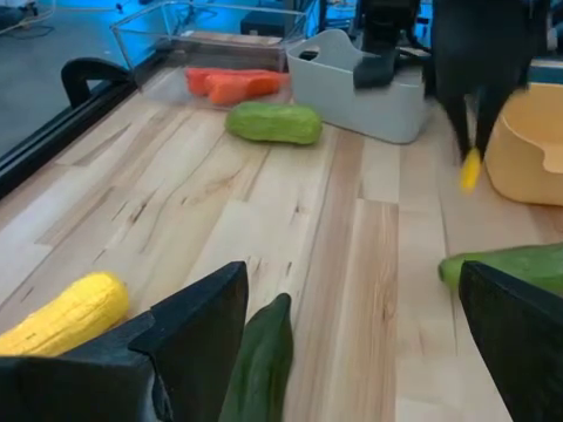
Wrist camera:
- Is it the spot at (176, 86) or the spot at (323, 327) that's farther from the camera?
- the spot at (176, 86)
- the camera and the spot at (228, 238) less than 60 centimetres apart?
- yes
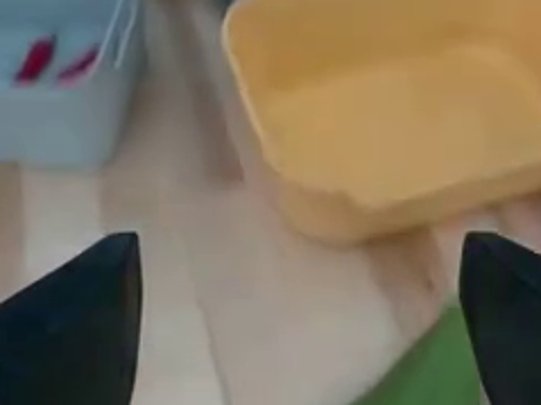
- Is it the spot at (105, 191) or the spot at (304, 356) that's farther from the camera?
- the spot at (105, 191)
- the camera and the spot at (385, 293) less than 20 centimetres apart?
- no
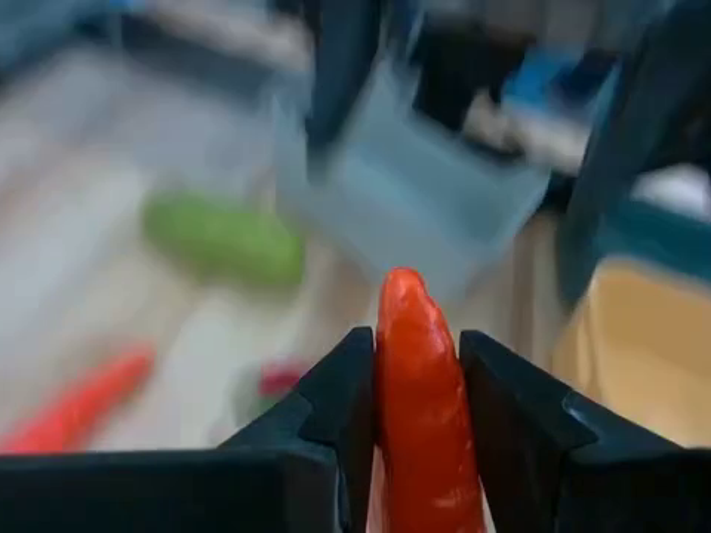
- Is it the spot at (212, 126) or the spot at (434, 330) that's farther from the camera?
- the spot at (212, 126)
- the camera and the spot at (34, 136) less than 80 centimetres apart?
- yes
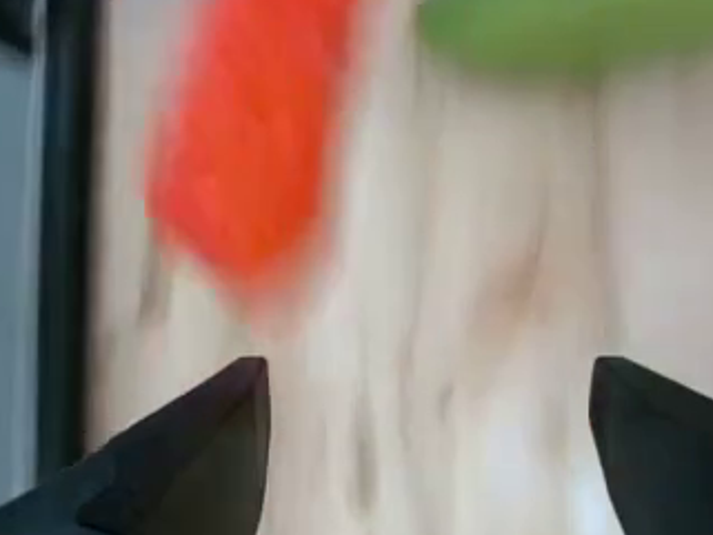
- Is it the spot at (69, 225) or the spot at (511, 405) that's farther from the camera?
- the spot at (69, 225)
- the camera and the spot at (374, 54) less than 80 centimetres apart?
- yes
